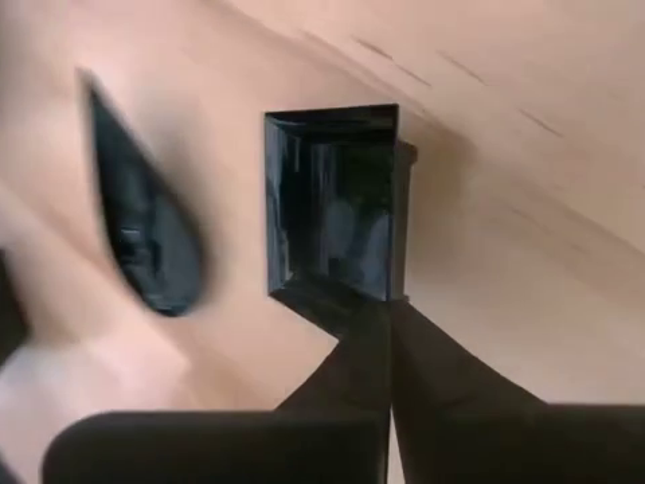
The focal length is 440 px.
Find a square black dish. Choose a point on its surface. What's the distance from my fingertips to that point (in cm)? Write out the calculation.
Where the fingertips would meet: at (387, 319), depth ≈ 10.9 cm
Square black dish: at (339, 159), depth ≈ 12.1 cm
Forward = object depth - fingertip depth = 12.1 - 10.9 = 1.2 cm
Right of the fingertips ≈ -1.2 cm
Down from the fingertips ≈ -4.2 cm
Distance = sqrt(forward^2 + right^2 + down^2) = sqrt(1.2^2 + (-1.2)^2 + (-4.2)^2) = 4.5 cm
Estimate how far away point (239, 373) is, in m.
0.184
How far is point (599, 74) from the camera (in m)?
0.110
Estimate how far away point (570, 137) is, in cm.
11.6
